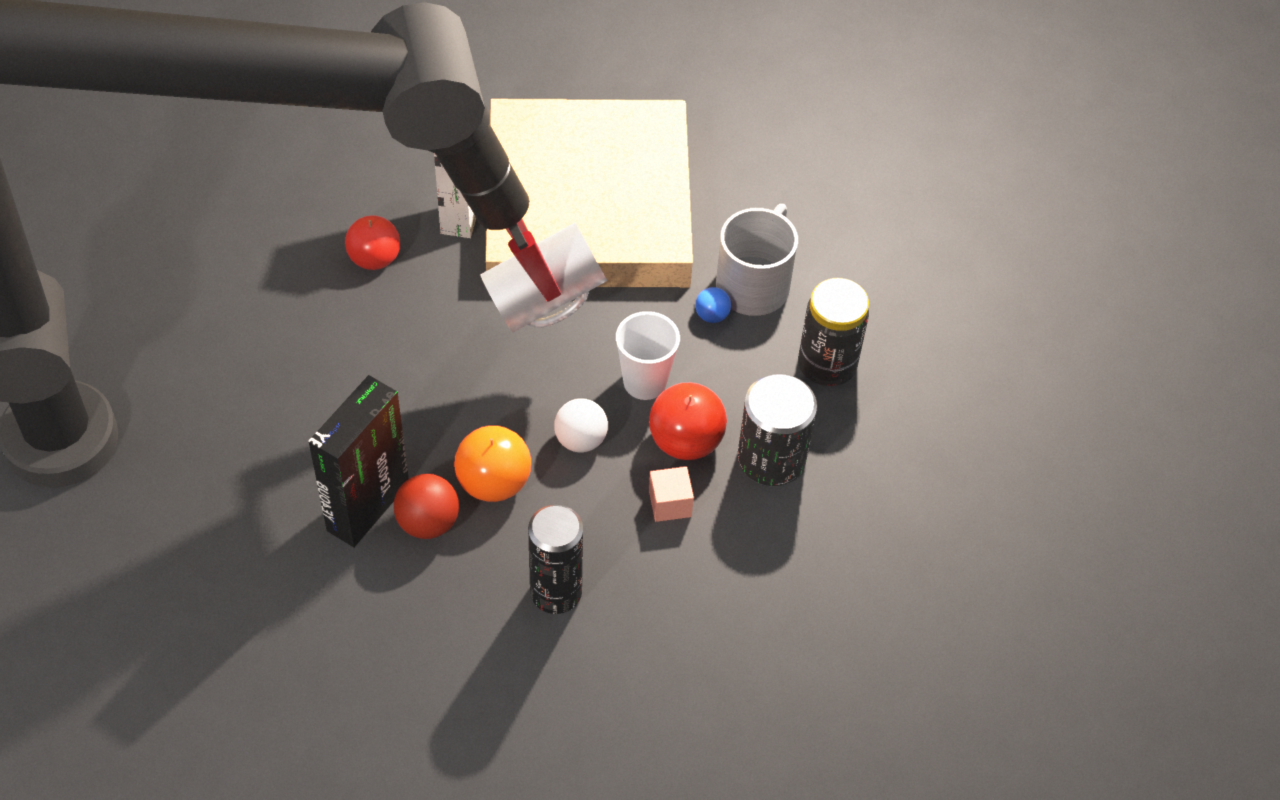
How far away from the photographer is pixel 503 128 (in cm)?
221.5

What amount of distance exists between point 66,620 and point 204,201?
554mm

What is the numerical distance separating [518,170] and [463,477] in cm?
42.3

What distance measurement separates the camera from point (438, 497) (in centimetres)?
190.6

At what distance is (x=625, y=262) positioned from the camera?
6.917 ft

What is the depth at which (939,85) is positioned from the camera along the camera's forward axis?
2341mm

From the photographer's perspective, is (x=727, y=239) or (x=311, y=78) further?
(x=727, y=239)

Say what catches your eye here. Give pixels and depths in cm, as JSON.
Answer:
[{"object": "mug", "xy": [566, 273], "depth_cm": 193.0}, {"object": "can", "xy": [776, 429], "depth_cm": 191.2}]

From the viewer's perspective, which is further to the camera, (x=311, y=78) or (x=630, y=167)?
(x=630, y=167)

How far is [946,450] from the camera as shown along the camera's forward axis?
2035 mm

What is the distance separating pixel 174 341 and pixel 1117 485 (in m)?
1.040

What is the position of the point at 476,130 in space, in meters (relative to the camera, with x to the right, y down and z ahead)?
(-0.152, -0.250, 1.746)

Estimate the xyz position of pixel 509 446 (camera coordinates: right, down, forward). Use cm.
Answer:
(-13.4, 4.8, 193.5)

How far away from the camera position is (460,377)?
206.7 centimetres

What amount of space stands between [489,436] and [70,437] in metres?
0.435

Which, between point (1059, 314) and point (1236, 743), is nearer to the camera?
point (1236, 743)

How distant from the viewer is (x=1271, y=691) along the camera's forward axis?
1.885 metres

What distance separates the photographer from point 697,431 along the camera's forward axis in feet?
6.432
